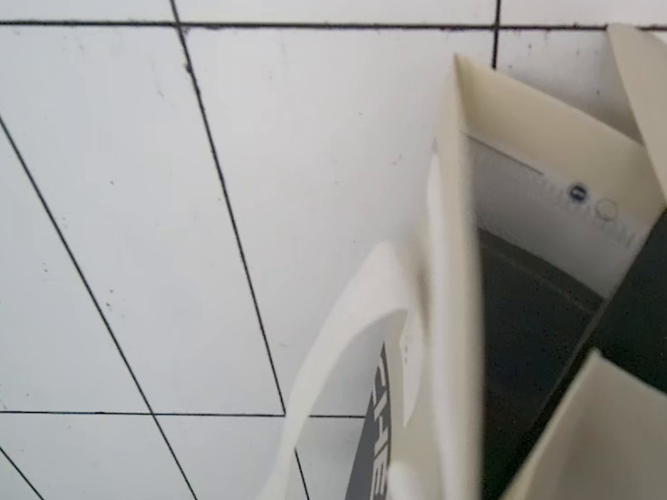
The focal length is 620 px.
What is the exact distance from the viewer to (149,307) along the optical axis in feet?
0.774

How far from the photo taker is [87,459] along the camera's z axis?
30.5cm

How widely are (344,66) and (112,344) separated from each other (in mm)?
145

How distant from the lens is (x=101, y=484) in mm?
319

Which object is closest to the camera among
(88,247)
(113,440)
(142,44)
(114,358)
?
(142,44)

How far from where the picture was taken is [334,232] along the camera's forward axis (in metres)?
0.201

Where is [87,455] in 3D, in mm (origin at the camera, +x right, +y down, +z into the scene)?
(-109, 88, 304)

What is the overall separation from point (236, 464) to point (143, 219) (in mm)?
132

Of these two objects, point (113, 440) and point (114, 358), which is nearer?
point (114, 358)

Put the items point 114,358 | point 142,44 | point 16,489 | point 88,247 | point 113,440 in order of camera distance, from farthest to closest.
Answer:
point 16,489 → point 113,440 → point 114,358 → point 88,247 → point 142,44

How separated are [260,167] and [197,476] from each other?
0.173 m

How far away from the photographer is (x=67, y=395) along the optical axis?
0.276 metres

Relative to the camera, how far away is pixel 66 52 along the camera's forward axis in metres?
0.178

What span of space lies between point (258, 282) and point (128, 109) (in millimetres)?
66

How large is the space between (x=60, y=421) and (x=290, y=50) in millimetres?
199

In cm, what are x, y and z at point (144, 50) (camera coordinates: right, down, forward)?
(-4.8, -4.9, 17.5)

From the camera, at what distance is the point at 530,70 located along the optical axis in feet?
0.520

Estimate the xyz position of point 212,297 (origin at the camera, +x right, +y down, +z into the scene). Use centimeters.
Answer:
(-4.1, 1.6, 22.9)

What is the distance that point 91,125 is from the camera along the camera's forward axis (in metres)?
0.191

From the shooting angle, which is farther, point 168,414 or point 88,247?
point 168,414

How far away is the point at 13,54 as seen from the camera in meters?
0.182

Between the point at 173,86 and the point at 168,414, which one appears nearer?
the point at 173,86
